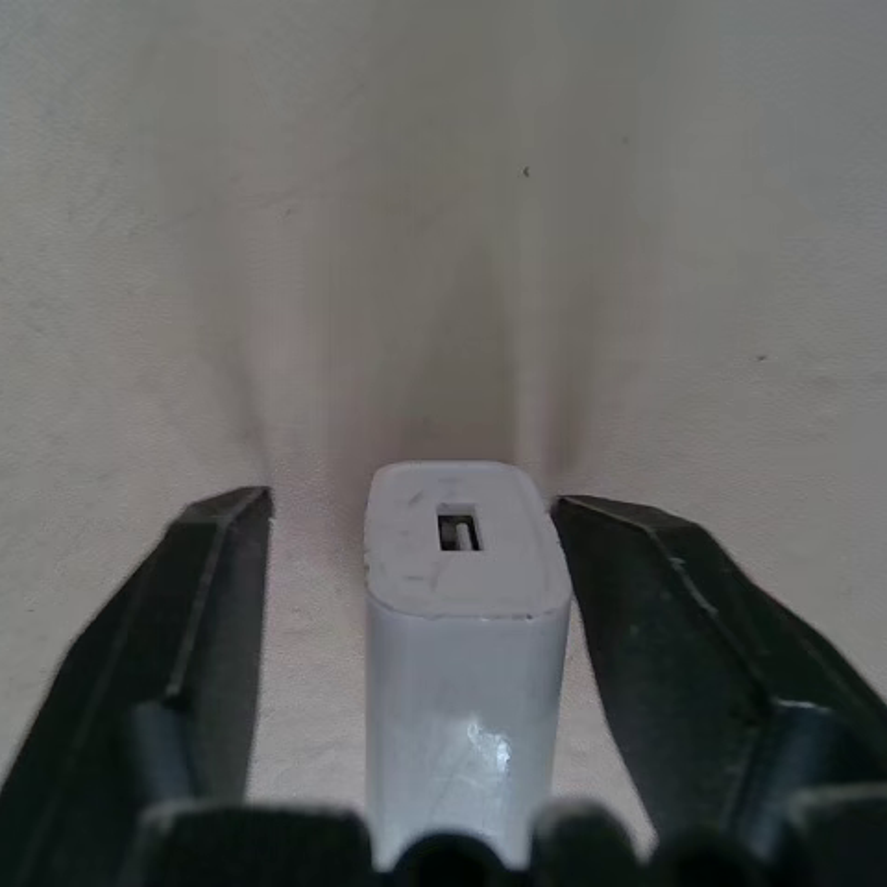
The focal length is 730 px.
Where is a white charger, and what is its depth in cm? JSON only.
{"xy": [466, 612], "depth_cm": 8.0}
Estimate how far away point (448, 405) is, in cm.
10.7
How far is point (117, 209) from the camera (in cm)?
10.0
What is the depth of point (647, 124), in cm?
9.4
